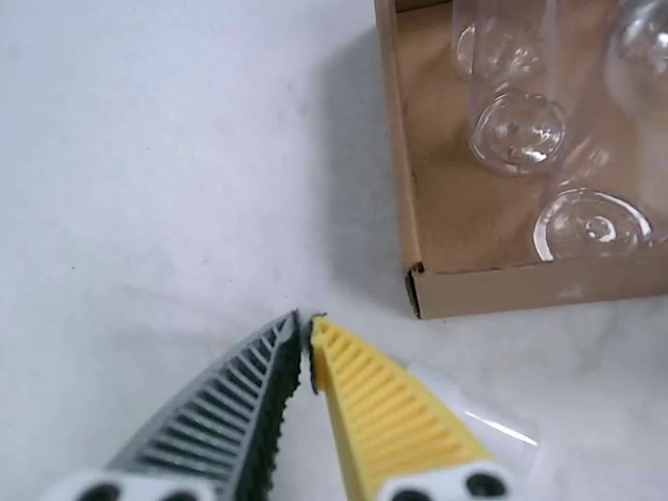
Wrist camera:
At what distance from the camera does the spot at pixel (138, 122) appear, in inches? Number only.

9.5

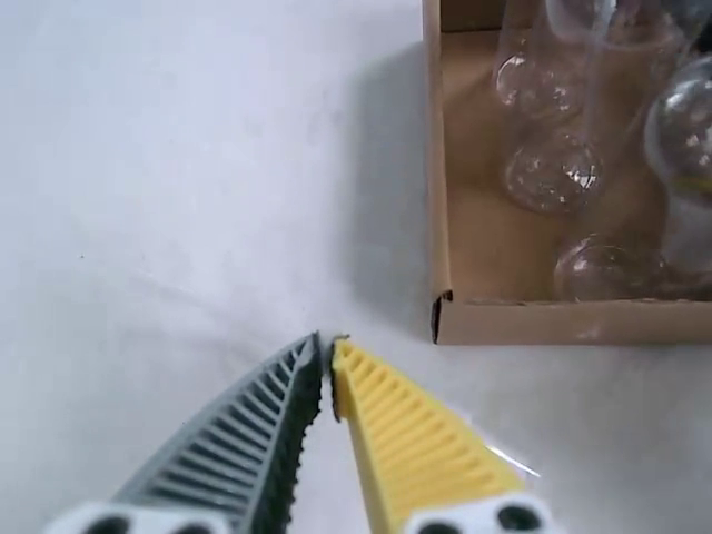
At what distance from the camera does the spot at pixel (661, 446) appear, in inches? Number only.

6.3

